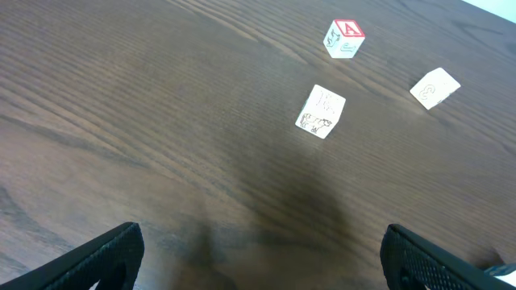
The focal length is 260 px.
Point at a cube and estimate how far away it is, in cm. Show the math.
Location: (438, 84)
Edge pixels: (423, 77), (445, 98)
Apparent size = √((445 - 423)² + (98 - 77)²) = 30 px
Actual size ≈ 3.2 cm
Distance = focal length · actual size / apparent size = 260 · 3.2 / 30 = 27.7 cm
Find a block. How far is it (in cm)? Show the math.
Location: (321, 111)
Edge pixels: (311, 132), (331, 92)
Apparent size = √((331 - 311)² + (132 - 92)²) = 45 px
Actual size ≈ 3.9 cm
Distance = focal length · actual size / apparent size = 260 · 3.9 / 45 = 22.5 cm
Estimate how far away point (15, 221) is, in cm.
15.8
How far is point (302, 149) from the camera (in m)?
0.230
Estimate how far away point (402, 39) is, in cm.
36.1
